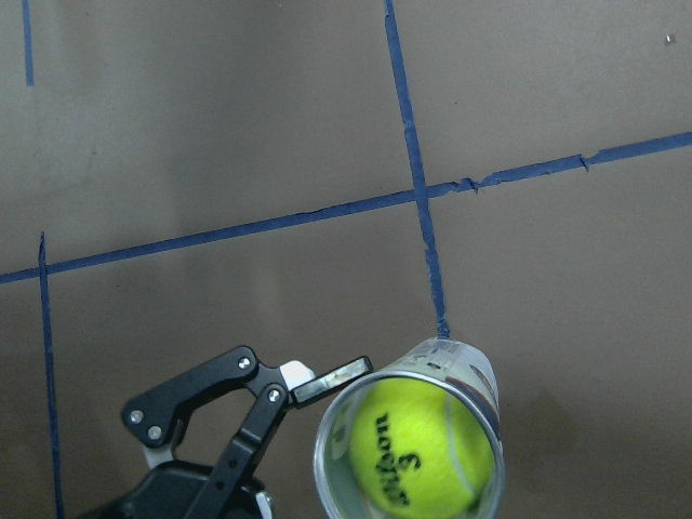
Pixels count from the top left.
In the real scene, the point at x=656, y=255 and the point at x=582, y=385 are separated by 10.9 cm, point to point.
distance from the point at x=92, y=28 to the point at x=85, y=290 is roughly 27.5 cm
As for the point at x=357, y=385 and the point at x=159, y=185, the farther away is the point at x=159, y=185.
